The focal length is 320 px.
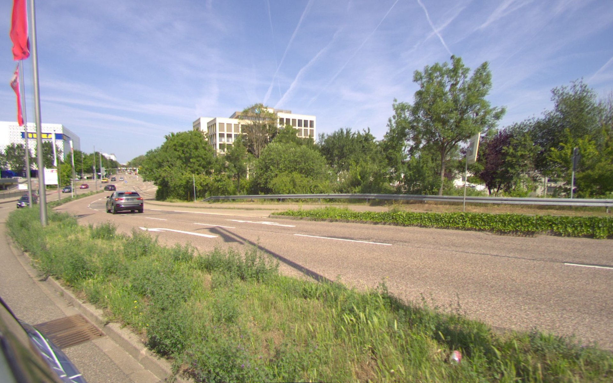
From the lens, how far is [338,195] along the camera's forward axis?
25.5m

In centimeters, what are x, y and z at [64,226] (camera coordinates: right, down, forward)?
(-819, 122, 1102)

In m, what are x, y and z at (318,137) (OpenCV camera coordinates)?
(2.60, -7.90, 48.64)

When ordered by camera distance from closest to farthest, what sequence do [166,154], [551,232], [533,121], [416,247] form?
[416,247] < [551,232] < [533,121] < [166,154]

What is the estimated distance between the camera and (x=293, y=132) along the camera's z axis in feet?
194

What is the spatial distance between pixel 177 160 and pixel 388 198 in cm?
4890

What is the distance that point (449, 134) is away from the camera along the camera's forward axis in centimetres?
1608

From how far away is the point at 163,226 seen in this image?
13.8 m

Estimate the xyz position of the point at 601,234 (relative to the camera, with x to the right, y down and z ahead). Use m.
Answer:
(6.92, 1.00, 7.35)

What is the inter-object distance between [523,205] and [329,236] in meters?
11.6

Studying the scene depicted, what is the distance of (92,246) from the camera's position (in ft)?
25.2

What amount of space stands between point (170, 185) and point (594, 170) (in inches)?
1914

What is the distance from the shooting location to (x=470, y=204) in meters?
16.9

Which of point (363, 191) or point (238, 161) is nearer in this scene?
point (363, 191)

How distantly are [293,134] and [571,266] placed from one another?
2153 inches

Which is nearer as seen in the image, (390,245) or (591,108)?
(390,245)

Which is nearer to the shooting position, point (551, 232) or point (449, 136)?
point (551, 232)

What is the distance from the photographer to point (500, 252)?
630 centimetres

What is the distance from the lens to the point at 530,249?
259 inches

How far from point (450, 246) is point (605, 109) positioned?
109 feet

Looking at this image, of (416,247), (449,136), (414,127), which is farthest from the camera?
(414,127)

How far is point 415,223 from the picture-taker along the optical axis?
10318 mm

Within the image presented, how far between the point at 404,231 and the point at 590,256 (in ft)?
15.3
